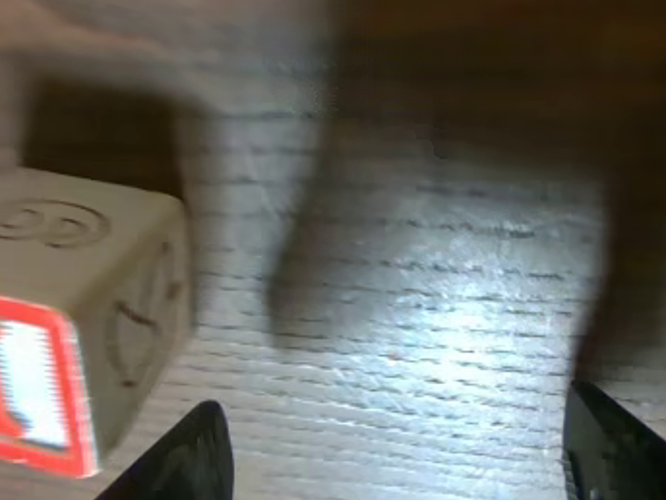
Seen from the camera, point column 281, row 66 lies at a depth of 0.084 meters.
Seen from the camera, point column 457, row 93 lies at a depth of 0.080 meters.
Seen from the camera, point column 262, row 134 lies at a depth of 0.090 meters.
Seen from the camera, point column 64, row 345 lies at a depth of 0.077 meters.
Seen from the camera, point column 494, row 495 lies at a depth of 0.114 meters.
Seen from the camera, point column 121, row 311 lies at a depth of 0.085 meters.
